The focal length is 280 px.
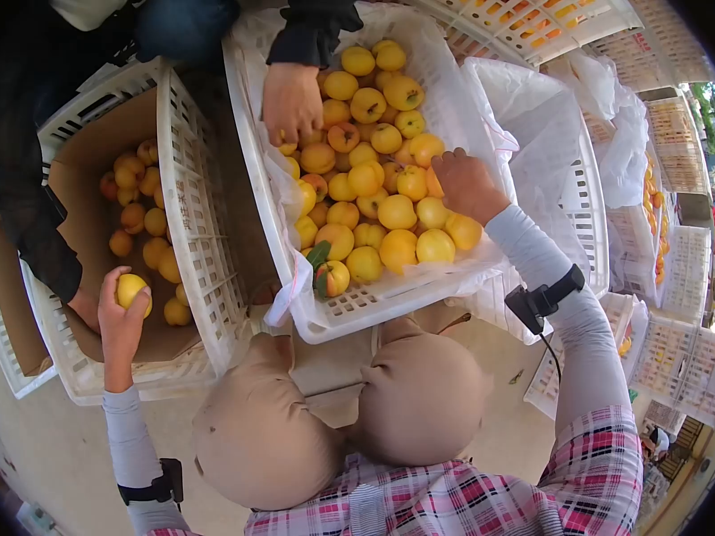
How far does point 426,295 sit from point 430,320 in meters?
0.308

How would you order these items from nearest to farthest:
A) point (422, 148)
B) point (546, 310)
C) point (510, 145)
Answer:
point (546, 310), point (510, 145), point (422, 148)

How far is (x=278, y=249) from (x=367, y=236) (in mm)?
218

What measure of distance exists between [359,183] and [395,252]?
0.133 m

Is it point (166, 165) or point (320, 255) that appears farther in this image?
point (320, 255)

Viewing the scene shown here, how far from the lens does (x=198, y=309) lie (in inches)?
11.01

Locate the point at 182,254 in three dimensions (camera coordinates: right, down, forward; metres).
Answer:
(-0.201, -0.017, 0.268)

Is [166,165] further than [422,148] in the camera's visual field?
No

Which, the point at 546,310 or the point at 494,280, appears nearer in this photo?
the point at 546,310

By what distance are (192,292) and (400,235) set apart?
1.063 ft

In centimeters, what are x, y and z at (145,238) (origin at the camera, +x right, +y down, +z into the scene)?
(-45.2, -6.7, 45.6)

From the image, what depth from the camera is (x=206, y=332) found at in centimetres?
28.4

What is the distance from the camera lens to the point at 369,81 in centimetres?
45.9

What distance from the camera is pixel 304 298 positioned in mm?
326

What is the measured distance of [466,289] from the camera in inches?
14.56

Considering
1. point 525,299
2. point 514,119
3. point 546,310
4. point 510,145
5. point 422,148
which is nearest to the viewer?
point 546,310

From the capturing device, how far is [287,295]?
31.0 centimetres

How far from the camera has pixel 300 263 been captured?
1.056 ft

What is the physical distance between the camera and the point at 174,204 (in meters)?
0.261

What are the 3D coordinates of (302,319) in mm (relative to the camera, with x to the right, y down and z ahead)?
(-66, 61, 320)

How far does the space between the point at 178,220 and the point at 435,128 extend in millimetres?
449

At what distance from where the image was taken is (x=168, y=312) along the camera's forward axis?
0.480 metres

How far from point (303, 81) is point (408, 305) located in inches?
12.10
